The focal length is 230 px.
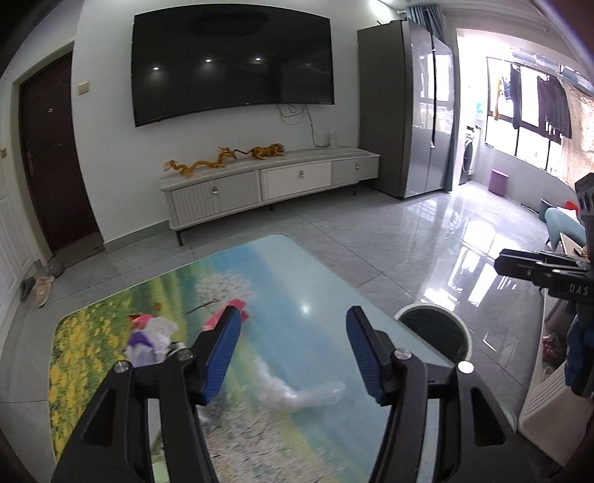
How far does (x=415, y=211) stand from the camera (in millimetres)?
1730

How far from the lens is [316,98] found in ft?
5.146

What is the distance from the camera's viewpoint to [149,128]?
3.678ft

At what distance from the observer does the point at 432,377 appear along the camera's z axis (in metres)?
0.062

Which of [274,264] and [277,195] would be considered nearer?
[274,264]

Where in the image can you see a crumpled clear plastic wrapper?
[297,394]

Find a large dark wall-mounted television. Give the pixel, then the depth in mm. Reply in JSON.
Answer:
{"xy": [230, 63], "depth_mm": 1113}

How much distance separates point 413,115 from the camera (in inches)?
57.18

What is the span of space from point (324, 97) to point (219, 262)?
1790mm

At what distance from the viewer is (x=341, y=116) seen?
1837mm

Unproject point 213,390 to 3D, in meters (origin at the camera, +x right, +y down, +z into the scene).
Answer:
(-0.029, 0.050, 0.067)

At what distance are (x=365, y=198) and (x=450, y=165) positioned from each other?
1293mm

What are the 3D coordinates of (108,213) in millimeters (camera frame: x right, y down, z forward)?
(-1335, -264, 1226)

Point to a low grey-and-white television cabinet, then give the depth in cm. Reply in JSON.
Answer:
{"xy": [266, 181], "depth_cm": 148.9}

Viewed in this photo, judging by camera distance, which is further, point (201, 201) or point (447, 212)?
point (447, 212)

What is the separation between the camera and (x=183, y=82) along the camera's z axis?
3.392 feet

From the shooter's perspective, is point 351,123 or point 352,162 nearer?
point 352,162

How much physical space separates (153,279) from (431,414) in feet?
1.644

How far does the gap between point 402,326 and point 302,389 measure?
0.548 feet

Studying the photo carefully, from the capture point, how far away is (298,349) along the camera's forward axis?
0.272m

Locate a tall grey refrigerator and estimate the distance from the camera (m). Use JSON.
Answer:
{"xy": [409, 111], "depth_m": 1.451}

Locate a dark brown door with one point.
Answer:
(55, 155)
